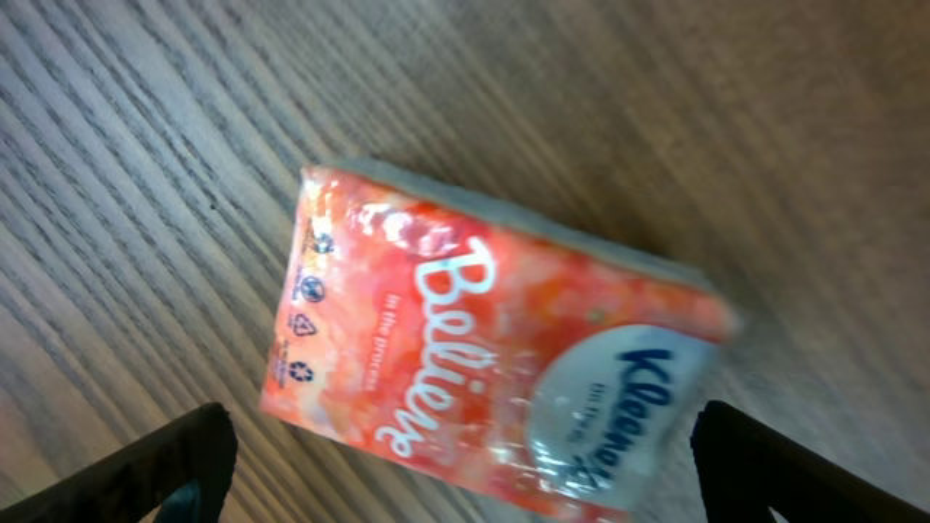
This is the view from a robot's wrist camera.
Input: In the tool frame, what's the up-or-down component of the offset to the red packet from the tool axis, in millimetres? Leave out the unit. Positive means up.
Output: 27
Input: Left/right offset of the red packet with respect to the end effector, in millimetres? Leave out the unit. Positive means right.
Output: 6
